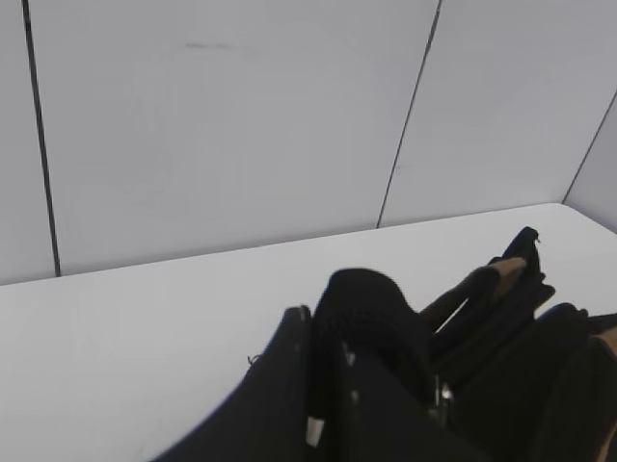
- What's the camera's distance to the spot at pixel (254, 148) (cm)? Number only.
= 49.7
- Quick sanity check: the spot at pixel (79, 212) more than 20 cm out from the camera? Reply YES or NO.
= YES
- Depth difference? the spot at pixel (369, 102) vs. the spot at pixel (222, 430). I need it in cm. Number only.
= 46.2
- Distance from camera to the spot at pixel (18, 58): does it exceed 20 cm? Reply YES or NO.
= YES
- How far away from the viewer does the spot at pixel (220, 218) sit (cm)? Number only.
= 52.4
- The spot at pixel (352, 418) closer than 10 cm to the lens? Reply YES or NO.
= YES
